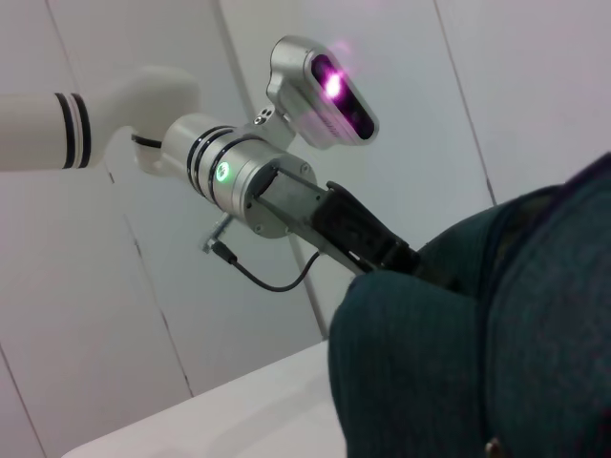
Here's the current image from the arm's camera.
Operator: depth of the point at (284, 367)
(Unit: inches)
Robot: 28
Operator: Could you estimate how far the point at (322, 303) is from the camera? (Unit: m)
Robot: 1.53
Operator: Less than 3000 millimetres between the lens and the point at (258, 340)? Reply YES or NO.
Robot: YES
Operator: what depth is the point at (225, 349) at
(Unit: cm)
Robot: 154
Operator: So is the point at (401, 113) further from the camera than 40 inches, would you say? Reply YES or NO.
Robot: NO
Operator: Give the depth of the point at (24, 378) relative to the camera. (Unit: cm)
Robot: 146
